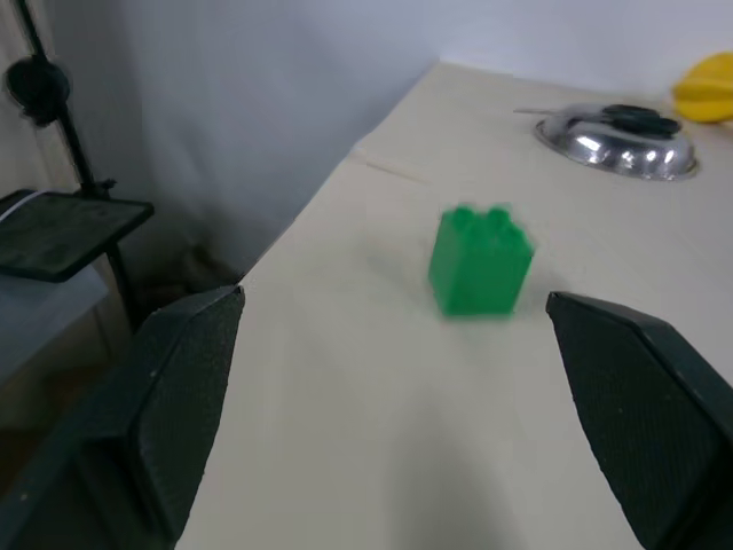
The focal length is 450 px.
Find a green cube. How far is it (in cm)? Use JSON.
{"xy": [482, 252], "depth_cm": 21.3}
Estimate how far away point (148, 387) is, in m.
0.061
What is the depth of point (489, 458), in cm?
16.4
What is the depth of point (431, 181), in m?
0.380
